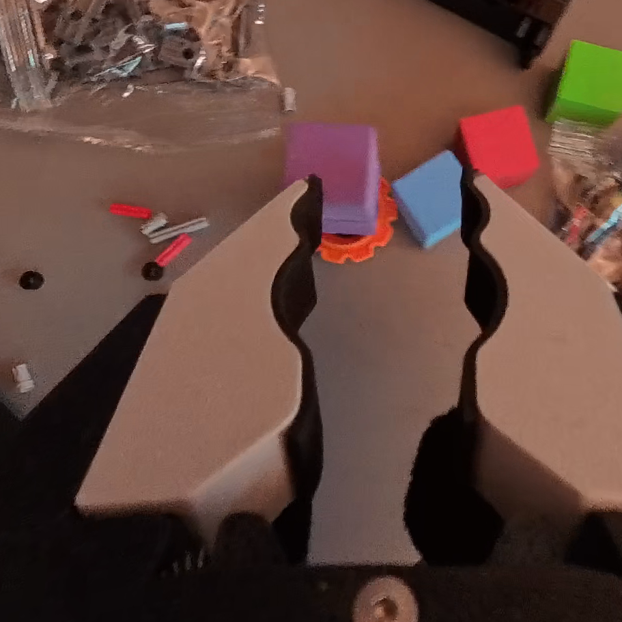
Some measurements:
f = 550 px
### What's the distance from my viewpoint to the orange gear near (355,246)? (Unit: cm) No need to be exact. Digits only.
21

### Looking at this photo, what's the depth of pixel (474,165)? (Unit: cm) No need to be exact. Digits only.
19

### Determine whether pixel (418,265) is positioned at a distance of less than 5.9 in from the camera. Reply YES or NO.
NO

